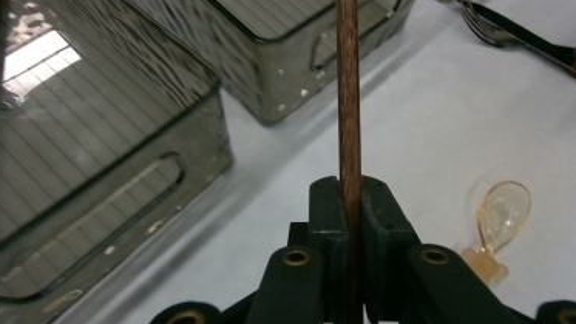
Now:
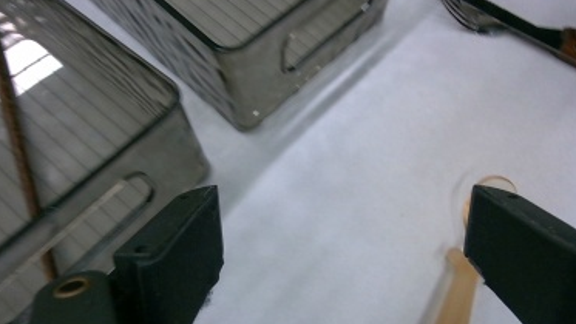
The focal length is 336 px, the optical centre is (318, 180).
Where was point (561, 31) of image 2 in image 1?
[574, 49]
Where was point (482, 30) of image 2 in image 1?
[498, 44]
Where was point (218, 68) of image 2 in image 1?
[253, 60]
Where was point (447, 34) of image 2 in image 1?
[464, 46]
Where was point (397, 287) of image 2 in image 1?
hidden
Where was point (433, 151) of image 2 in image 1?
[449, 156]
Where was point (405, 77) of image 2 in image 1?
[423, 84]
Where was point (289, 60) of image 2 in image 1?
[318, 59]
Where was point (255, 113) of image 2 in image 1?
[281, 108]
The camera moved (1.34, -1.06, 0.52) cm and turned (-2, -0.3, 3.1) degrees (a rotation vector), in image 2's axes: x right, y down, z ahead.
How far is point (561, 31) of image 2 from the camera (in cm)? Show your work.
Same point in image 1: (574, 49)
Lens distortion: small
Without the rotation = (574, 49) rotated by (2, 0.3, -3.1) degrees = (573, 21)
Shift in x = 573 - 561 = 12 px
Pixels from centre = 573 - 318 = 255 px
Depth = (focal length * move right - pixels from centre * move ahead) / shift = (336 * 1.34 - 255 * 0.52) / 12 = (450.24 - 132.6) / 12 = 317.64 / 12 = 26.5 cm
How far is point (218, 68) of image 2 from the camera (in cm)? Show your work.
Same point in image 1: (253, 60)
Lens distortion: small
Without the rotation = (253, 60) rotated by (2, 0.3, -3.1) degrees = (247, 50)
Shift in x = 247 - 218 = 29 px
Pixels from centre = 247 - 318 = -71 px
Depth = (focal length * move right - pixels from centre * move ahead) / shift = (336 * 1.34 - (-71) * 0.52) / 29 = (450.24 - (-36.92)) / 29 = 487.16 / 29 = 16.8 cm
